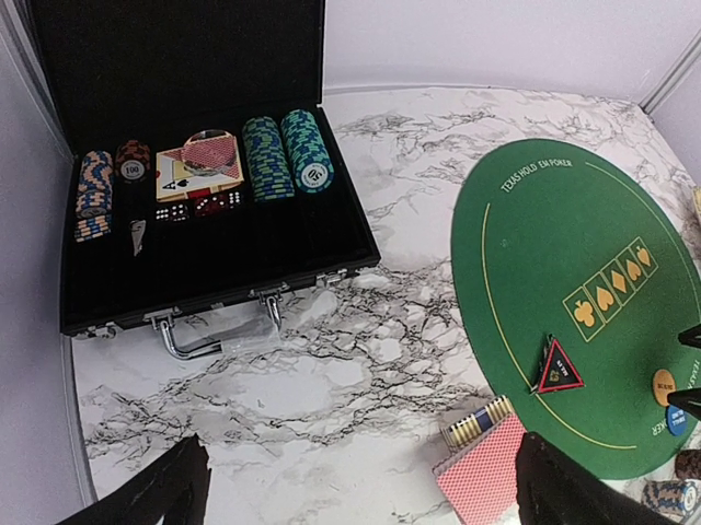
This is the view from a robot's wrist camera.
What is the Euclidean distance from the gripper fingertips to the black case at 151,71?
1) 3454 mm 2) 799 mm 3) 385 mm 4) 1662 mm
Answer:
3
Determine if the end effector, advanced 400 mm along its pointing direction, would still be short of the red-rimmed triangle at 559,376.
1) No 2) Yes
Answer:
1
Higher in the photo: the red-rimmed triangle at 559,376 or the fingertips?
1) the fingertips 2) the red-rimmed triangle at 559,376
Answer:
2
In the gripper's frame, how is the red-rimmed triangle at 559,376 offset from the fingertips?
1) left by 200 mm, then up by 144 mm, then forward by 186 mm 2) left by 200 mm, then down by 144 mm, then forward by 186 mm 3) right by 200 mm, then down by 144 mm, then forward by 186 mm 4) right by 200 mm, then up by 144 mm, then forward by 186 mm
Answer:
3
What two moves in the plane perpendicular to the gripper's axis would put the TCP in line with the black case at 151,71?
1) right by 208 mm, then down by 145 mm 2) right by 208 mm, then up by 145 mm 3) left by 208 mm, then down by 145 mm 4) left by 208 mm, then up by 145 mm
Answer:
4
